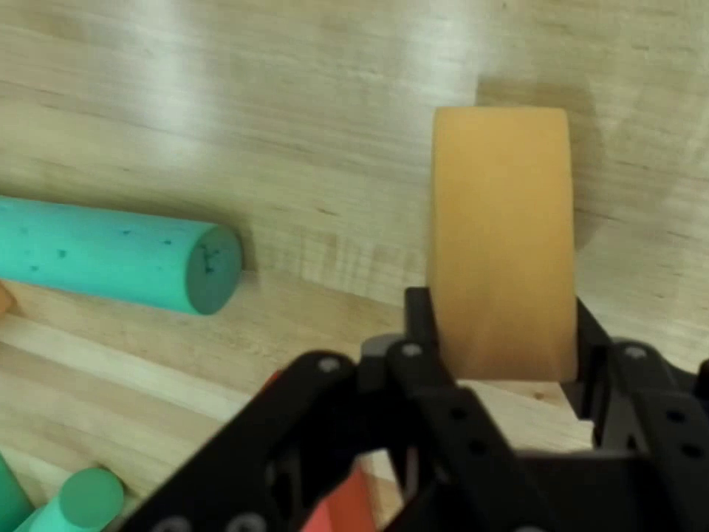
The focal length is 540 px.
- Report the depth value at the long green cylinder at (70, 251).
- I'd say 23.3 cm.
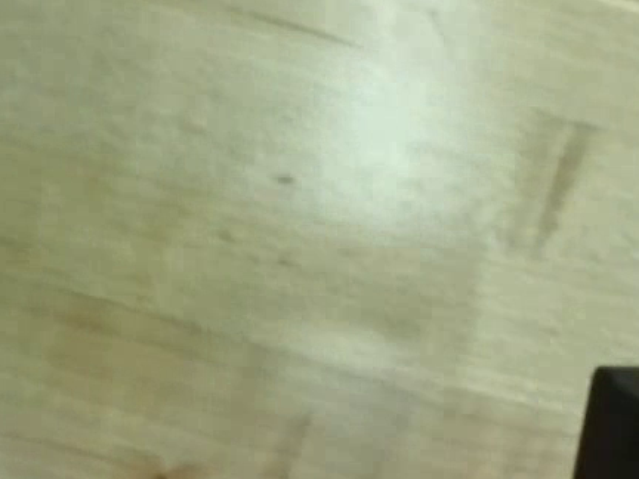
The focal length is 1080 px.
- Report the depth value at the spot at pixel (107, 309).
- I'd say 18.8 cm.
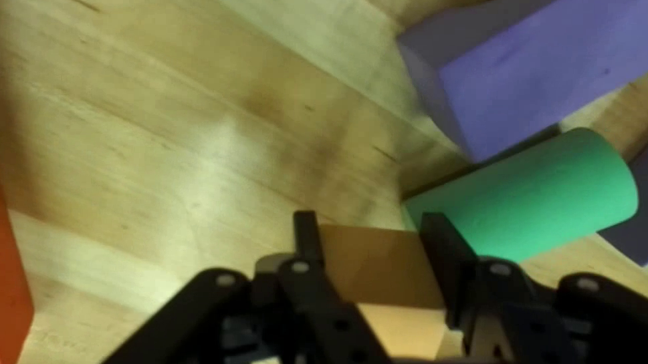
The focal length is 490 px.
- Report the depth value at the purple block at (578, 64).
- I'd say 14.7 cm.
